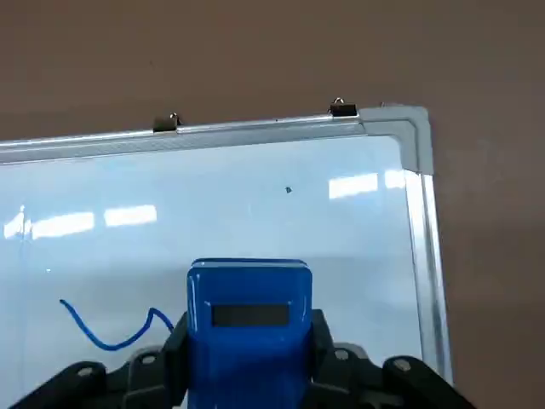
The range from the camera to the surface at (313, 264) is 21.5 centimeters.
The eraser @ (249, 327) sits 12.9 centimeters from the camera.
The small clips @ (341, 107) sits 21.6 centimeters from the camera.
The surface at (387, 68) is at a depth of 23.2 centimeters.
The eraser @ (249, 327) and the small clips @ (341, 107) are 15.2 centimeters apart.
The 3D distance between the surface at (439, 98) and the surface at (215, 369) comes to 22.1 centimeters.
